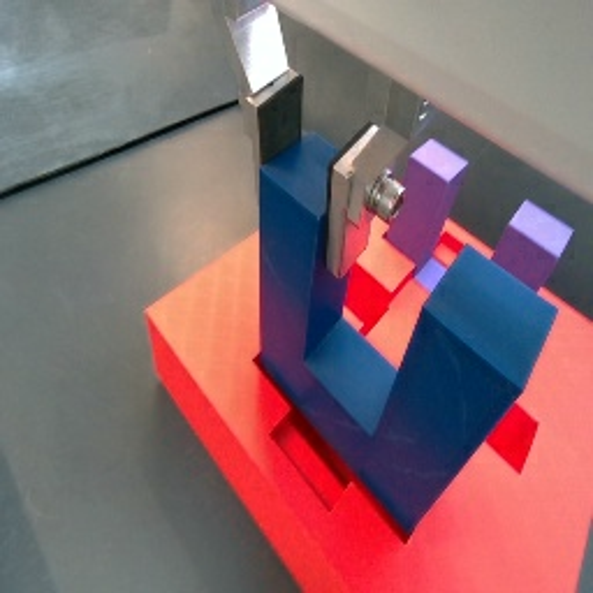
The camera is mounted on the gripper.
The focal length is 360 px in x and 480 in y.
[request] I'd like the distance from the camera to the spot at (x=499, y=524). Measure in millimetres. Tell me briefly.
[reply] Maybe 173 millimeters.
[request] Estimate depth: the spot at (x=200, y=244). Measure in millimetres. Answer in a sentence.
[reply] The depth is 333 millimeters.
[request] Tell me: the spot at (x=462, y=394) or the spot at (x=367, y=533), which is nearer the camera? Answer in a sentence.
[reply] The spot at (x=462, y=394) is closer to the camera.
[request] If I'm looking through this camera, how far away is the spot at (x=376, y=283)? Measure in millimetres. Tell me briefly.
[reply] 258 millimeters from the camera.
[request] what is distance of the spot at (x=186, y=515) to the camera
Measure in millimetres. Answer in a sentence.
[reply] That's 209 millimeters.
